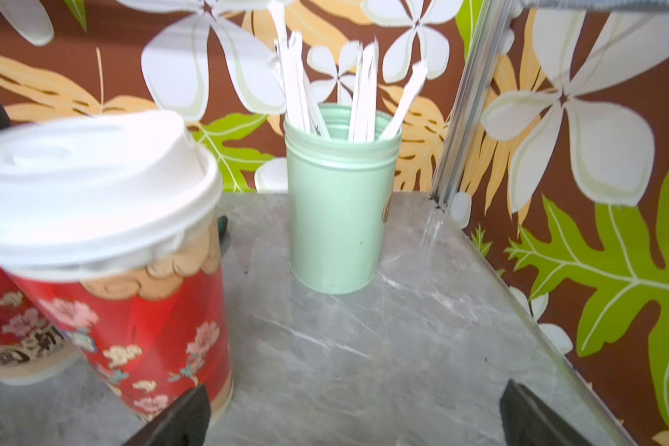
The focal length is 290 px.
> Align with the white-lidded cup near 111,257: left or right? Tell me briefly.
My answer: left.
> Along the approach vector, what's the offset from the TCP to the white-lidded cup near 111,257? Roughly is fine. Tell me briefly.
About 1 in along the axis.
> wrist cam says up or down from the tool axis for the white-lidded cup near 111,257? Tell me briefly.
Up from the camera's view.
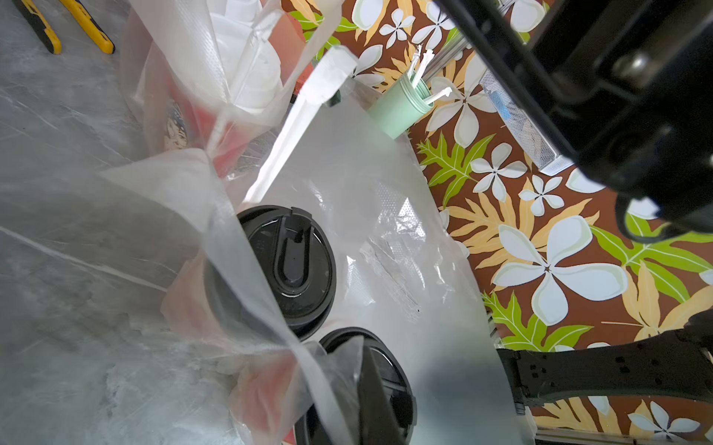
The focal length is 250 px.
> Align with the red cup near 181,126: left or right? Tell me briefly.
My answer: left.
> Along the approach vector, what's the offset from the TCP to the red cup near 181,126? Roughly is fine. Tell me briefly.
About 6 in along the axis.
> wrist cam says up or down from the tool axis for the red cup near 181,126? Tell me briefly.
Up from the camera's view.
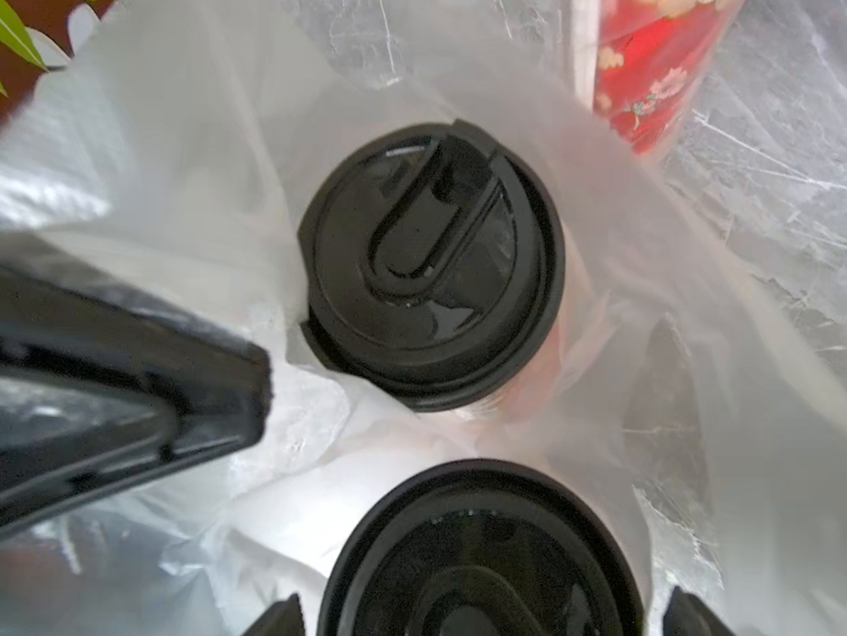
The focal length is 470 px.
> Align with the carrier bag near 782,450: left or right? Tell me briefly.
My answer: right.
> Along the approach vector, what's the offset from the TCP to the carrier bag near 782,450? Roughly is fine. Tell me briefly.
About 7 in along the axis.
